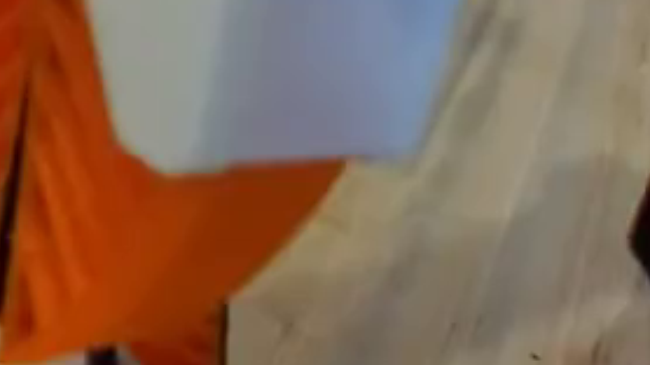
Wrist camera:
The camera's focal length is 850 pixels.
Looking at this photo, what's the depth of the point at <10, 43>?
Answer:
I'd estimate 14.0 cm.
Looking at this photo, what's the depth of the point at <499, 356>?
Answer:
I'd estimate 38.0 cm.
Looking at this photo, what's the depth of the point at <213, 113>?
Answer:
I'd estimate 8.8 cm.
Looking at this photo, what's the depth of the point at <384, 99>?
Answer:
I'd estimate 10.2 cm.
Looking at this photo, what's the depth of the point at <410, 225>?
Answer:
I'd estimate 43.5 cm.
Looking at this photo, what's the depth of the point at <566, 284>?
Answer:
I'd estimate 42.7 cm.
